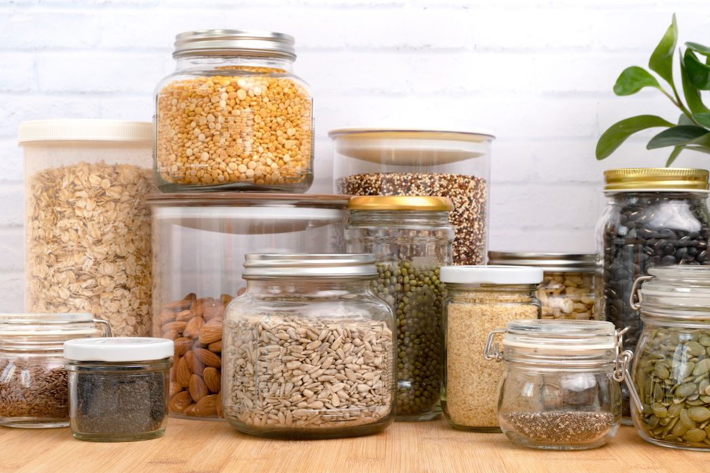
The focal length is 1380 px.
* **object width the jar with white lid seen at <89, 220> (m):** 0.09
* **the jar with silver metal lid seen at <308, 349> - width (m):** 0.12
* **true distance the jar with white lid seen at <89, 220> to the jar with silver metal lid seen at <308, 349> (m):** 0.22
* **the clear glass jar seen at <221, 272> end-to-end length (m):** 0.17
